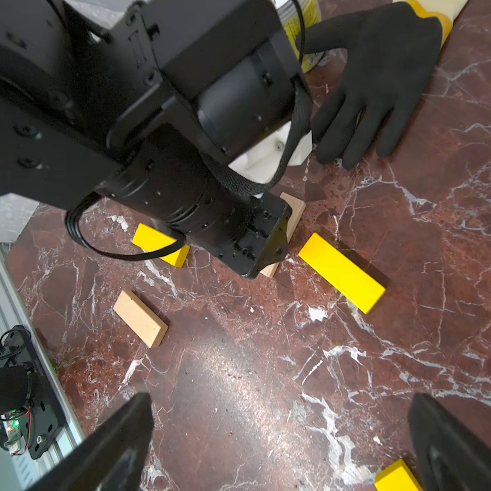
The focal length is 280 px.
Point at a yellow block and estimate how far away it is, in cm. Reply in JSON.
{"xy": [346, 277], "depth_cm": 27.8}
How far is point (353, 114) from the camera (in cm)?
30.5
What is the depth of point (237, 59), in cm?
12.3
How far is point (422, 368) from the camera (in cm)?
25.3
